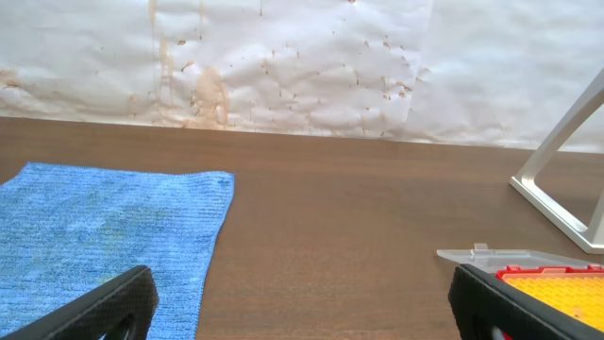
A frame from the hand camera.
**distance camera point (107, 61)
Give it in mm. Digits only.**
540

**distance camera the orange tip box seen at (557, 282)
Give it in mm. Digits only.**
263

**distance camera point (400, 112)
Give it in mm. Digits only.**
611

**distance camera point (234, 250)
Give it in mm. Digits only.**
334

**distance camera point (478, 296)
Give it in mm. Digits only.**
77

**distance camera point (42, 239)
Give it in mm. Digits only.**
319

